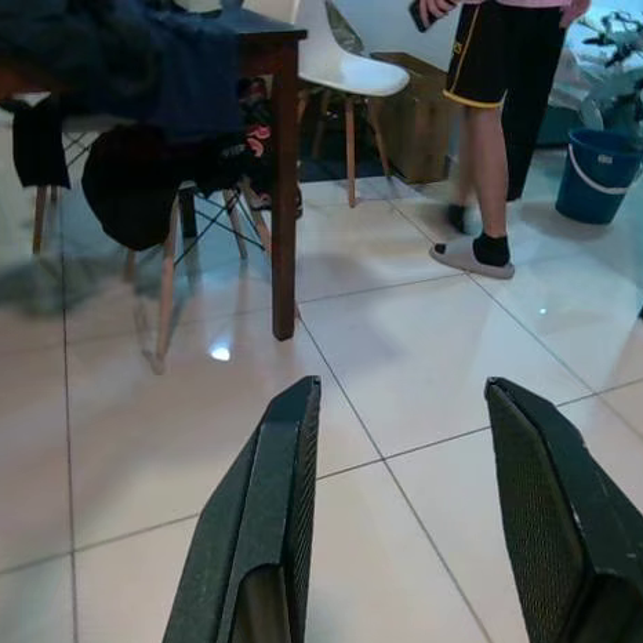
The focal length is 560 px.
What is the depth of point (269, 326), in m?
1.293
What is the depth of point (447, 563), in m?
0.858
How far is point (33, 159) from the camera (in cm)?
124.4
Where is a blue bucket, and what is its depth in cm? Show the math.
Pixel: (595, 177)
Endpoints: (564, 169), (632, 184)
Size in the image = √((632 − 564)² + (184 − 169)²) = 70 px
True size ≈ 22.0 cm
Distance from the camera = focal length × true size / size in the image = 560 × 22.0 / 70 = 176.0 cm
